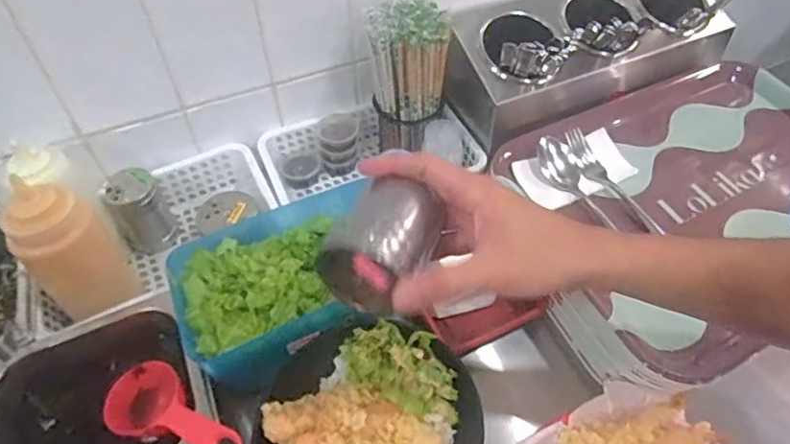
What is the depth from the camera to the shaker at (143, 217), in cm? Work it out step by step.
Opposite edges: (117, 172), (164, 251)
Actual size parallel to the image plane ≈ 10.1 cm
Size in pixels = sqrt((164 - 117)^2 + (251 - 172)^2) = 92 px
Focal length ≈ 570 px
Distance = focal length * actual size / size in pixels = 570 * 10.1 / 92 = 62.6 cm
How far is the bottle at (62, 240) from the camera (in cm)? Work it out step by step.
Opposite edges: (13, 176), (120, 306)
Actual size parallel to the image plane ≈ 15.9 cm
Size in pixels = sqrt((120 - 13)^2 + (306 - 176)^2) = 168 px
Distance = focal length * actual size / size in pixels = 570 * 15.9 / 168 = 53.9 cm
